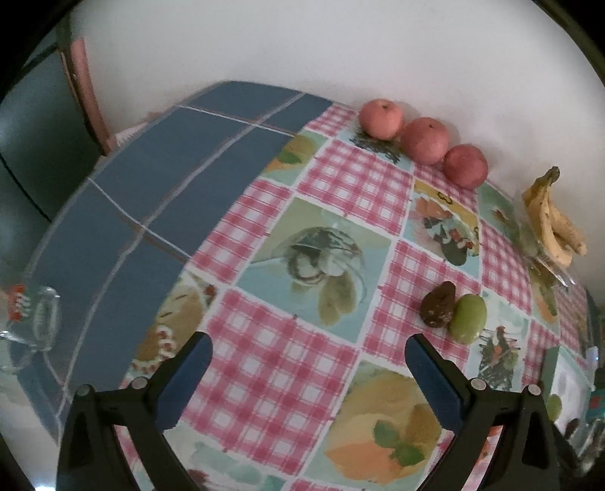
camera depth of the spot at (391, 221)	24.6 centimetres
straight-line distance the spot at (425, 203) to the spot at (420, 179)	5.2 centimetres
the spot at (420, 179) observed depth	29.1 centimetres
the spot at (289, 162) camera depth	26.9 centimetres
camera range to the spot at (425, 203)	26.6 centimetres
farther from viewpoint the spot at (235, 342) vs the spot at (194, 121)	the spot at (194, 121)
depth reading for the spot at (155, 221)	21.5 centimetres
